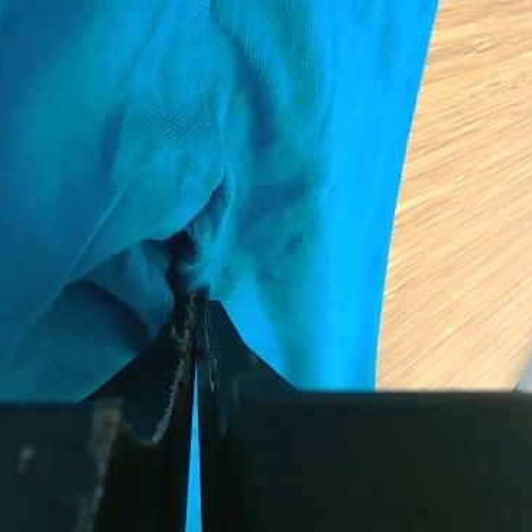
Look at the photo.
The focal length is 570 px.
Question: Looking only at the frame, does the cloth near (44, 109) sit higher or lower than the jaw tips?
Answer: Higher

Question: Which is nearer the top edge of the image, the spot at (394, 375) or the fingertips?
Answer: The fingertips

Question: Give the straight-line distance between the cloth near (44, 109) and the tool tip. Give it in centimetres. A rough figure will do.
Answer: About 7 cm

